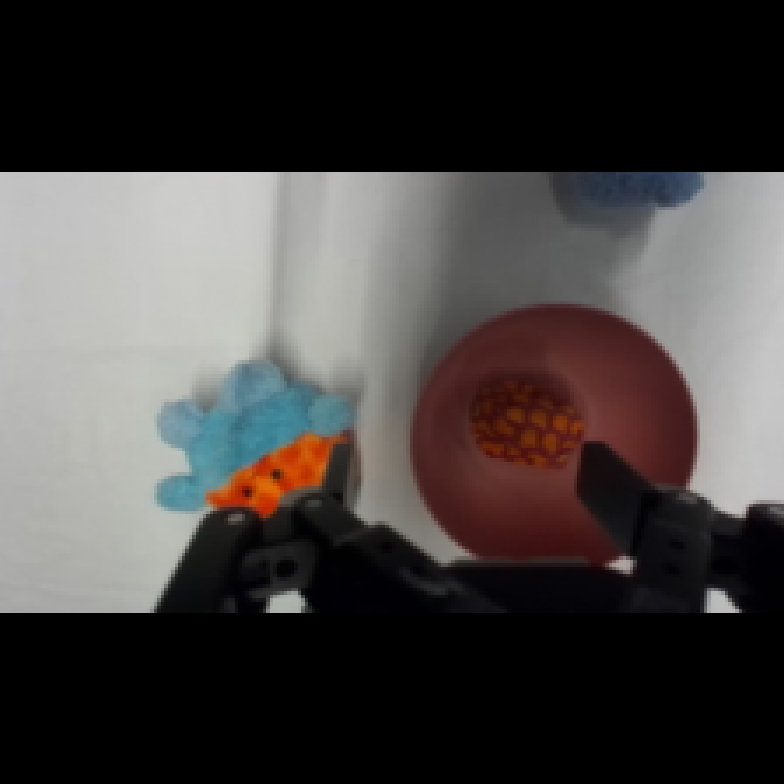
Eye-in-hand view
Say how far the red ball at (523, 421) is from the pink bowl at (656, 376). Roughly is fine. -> Approximately 3 inches.
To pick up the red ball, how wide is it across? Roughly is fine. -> Approximately 3 inches.
